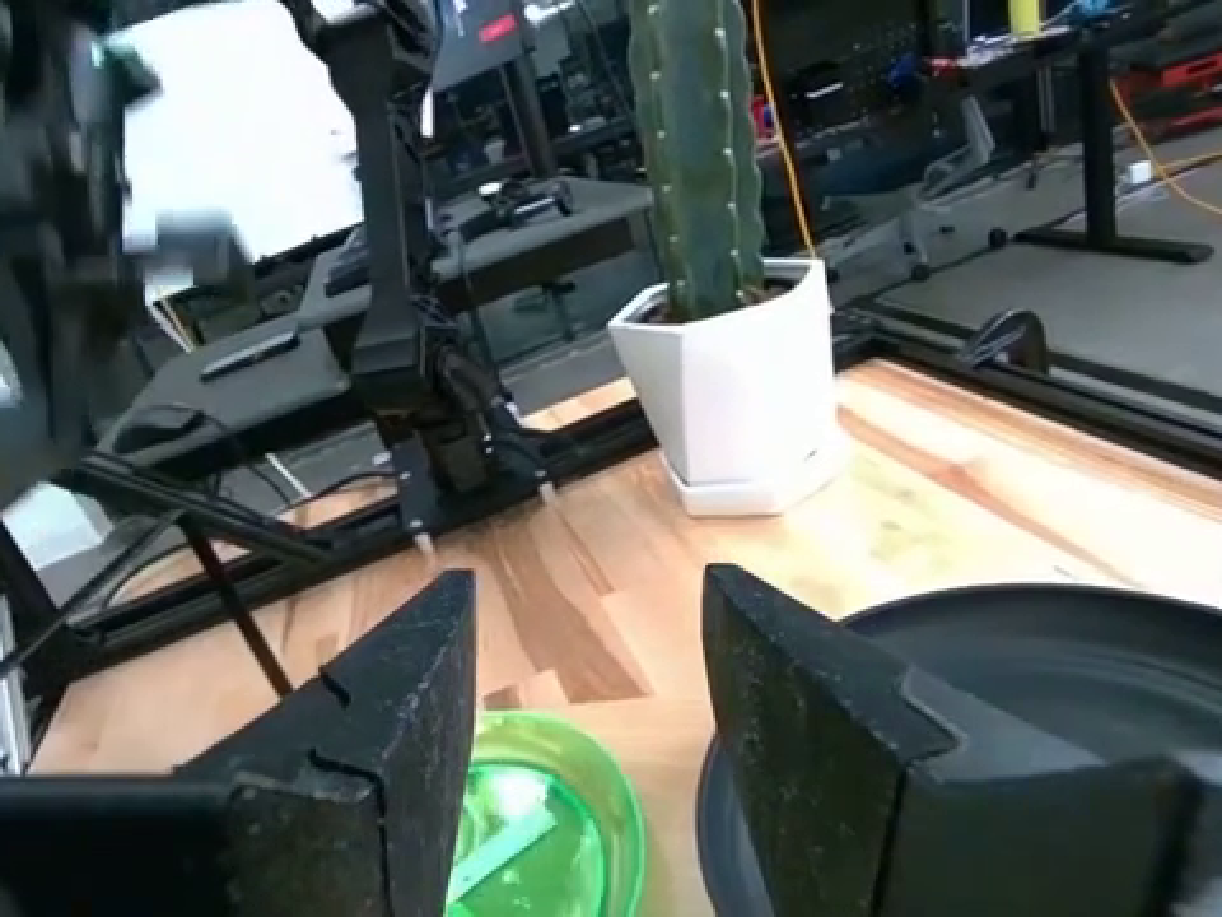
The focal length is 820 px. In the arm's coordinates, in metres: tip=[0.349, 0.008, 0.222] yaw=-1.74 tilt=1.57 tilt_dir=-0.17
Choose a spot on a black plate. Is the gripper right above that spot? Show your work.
Black plate: pixel (1141, 673)
Going straight down, the gripper lands: below the picture
Error right in the picture ≈ 0.156 m
Error up in the picture ≈ 0.141 m
Picture right, in the arm's axes = (cos(yaw), sin(yaw)) = (cos(-1.74), sin(-1.74)) = (-0.168, -0.986)
Picture up, in the arm's axes = (-sin(yaw), cos(yaw)) = (0.986, -0.168)
Move = error right · picture right + error up · picture up = 0.156 · (-0.168, -0.986) + 0.141 · (0.986, -0.168) = (0.113, -0.178) m
New position = tip + move = (0.349, 0.008) + (0.113, -0.178) = (0.462, -0.170) m
Distance to move = √(0.113² + (-0.178)²) = 0.211 m
Lined up (within 0.02 m)? 0.211 ≥ 0.02, so no
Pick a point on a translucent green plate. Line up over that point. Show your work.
Translucent green plate: pixel (553, 829)
Going straight down, the gripper lands: below the picture
Error right in the picture ≈ -0.058 m
Error up in the picture ≈ 0.148 m
Picture right, in the arm's axes = (cos(yaw), sin(yaw)) = (cos(-1.74), sin(-1.74)) = (-0.168, -0.986)
Picture up, in the arm's axes = (-sin(yaw), cos(yaw)) = (0.986, -0.168)
Move = error right · picture right + error up · picture up = -0.058 · (-0.168, -0.986) + 0.148 · (0.986, -0.168) = (0.156, 0.032) m
New position = tip + move = (0.349, 0.008) + (0.156, 0.032) = (0.505, 0.040) m
Distance to move = √(0.156² + 0.032²) = 0.159 m
Lined up before the move (within 0.02 m)? 0.159 ≥ 0.02, so no
